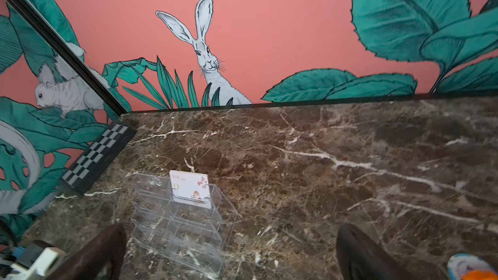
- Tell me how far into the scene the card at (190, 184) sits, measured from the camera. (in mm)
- 369 mm.
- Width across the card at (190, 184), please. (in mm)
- 49 mm.
